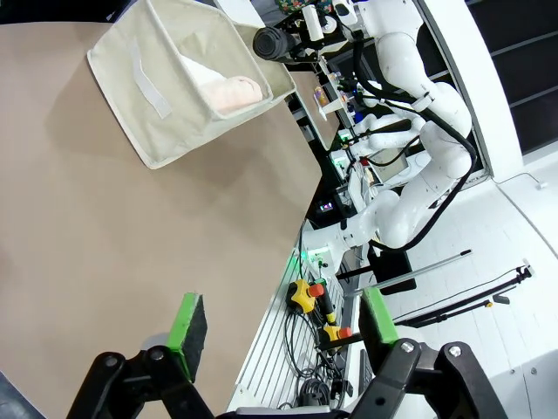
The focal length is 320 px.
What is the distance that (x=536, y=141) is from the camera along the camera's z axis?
3.403 m

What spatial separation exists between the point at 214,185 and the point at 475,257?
10.535 ft

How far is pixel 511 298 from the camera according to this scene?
2.161 meters

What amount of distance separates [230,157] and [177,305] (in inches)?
13.85

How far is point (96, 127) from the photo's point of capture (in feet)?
1.165

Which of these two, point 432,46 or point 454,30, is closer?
point 454,30

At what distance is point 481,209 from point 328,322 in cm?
339.7

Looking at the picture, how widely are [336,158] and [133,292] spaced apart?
197.7 centimetres

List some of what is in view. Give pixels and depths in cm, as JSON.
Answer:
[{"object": "bare tabletop", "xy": [113, 236], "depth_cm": 33.1}, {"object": "cream roll", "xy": [231, 90], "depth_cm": 48.3}]

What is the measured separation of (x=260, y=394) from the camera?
63.3cm

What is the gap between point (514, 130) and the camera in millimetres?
3442

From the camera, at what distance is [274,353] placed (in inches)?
29.61

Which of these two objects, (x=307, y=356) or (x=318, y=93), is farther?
(x=318, y=93)

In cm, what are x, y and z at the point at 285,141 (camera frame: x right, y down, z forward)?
(2.1, -23.0, 98.7)

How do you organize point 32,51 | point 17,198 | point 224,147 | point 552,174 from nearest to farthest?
1. point 17,198
2. point 32,51
3. point 224,147
4. point 552,174

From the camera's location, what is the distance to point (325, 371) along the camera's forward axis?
93.1cm

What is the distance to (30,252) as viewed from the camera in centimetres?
23.1

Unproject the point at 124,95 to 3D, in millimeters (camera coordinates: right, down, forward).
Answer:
(-211, -162, 377)
